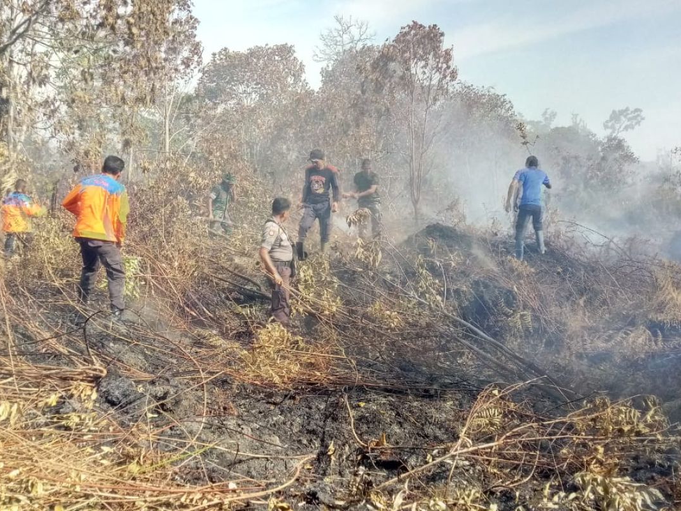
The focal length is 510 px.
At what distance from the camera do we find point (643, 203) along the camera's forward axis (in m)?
16.2

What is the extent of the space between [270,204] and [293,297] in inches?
260

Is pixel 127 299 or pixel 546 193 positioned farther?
pixel 546 193

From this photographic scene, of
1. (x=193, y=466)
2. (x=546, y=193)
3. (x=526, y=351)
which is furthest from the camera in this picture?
(x=546, y=193)

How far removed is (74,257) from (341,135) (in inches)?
390

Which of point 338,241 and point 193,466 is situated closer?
point 193,466

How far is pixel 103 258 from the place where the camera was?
4926mm

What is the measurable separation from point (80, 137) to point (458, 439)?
26.5 ft

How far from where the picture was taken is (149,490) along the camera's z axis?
2.21 meters

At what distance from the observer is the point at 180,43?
39.1ft

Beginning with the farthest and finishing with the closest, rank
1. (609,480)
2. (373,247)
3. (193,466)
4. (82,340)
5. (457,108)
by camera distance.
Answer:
(457,108) > (373,247) > (82,340) > (193,466) > (609,480)

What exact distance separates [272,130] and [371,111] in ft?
17.4

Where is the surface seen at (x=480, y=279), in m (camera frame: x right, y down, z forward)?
(1.92, 0.33, 6.94)

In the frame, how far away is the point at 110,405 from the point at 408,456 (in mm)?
1989

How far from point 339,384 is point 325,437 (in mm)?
733

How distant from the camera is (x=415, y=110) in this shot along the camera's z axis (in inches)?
526

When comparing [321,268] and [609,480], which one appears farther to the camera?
[321,268]

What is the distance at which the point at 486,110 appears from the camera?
18016mm

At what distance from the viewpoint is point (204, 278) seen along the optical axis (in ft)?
20.6

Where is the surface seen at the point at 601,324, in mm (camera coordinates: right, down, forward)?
(3242, 852, 6246)

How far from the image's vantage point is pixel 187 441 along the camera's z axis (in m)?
2.81

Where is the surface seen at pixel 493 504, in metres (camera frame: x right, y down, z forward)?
(0.68, 1.11, 2.25)

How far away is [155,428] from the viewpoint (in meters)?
3.08
